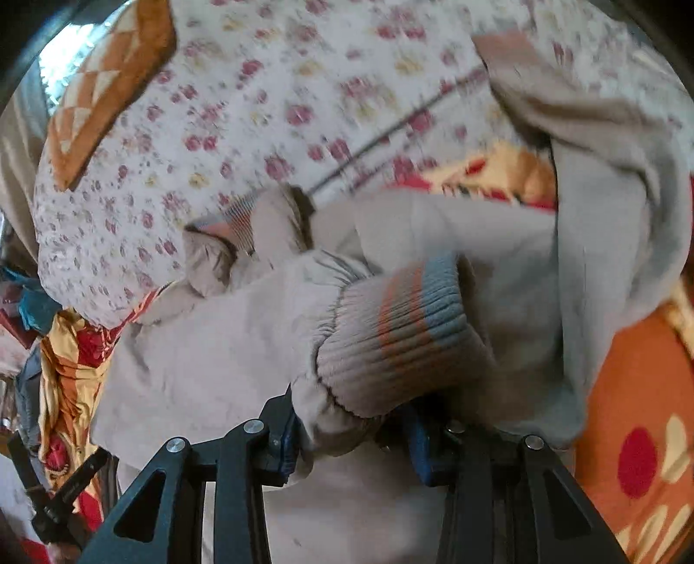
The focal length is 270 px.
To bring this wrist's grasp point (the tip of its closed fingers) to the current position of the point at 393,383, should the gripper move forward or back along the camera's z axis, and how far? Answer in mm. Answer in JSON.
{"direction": "back", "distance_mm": 52}

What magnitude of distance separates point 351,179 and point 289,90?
0.12m

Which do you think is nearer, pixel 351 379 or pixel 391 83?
pixel 351 379

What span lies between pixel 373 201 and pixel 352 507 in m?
0.19

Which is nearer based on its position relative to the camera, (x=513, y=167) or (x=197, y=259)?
(x=513, y=167)

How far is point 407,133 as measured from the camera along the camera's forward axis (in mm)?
210

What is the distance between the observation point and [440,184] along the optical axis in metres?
0.21

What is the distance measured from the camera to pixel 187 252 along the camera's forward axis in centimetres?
27.2

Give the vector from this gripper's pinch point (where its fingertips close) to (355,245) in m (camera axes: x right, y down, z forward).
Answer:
(0.003, -0.082, 0.062)

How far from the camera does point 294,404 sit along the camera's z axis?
87mm

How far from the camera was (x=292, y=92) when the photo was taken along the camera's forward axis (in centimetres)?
20.3

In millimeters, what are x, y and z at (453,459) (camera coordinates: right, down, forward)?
(30, 44, 64)

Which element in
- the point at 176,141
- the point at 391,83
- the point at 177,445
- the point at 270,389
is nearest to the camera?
the point at 177,445

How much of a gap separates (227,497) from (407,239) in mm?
147

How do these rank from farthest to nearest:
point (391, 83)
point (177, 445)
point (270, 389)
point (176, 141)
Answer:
1. point (176, 141)
2. point (391, 83)
3. point (270, 389)
4. point (177, 445)

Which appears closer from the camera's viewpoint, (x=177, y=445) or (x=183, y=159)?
(x=177, y=445)

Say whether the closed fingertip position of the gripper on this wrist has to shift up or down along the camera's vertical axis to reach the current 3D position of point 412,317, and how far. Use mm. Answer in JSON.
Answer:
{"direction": "up", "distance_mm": 34}

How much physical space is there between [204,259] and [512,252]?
11.53 inches

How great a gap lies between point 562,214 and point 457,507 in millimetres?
162

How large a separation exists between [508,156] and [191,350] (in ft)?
1.09

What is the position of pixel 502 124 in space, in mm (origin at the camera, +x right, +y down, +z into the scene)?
(152, -183, 188)

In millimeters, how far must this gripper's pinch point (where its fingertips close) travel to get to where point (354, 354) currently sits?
54

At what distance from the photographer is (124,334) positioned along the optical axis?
0.960ft

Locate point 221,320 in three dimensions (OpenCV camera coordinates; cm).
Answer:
(-11.1, 1.1, 21.3)

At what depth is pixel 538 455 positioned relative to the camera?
55 mm

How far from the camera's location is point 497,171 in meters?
0.17

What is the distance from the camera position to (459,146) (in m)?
0.21
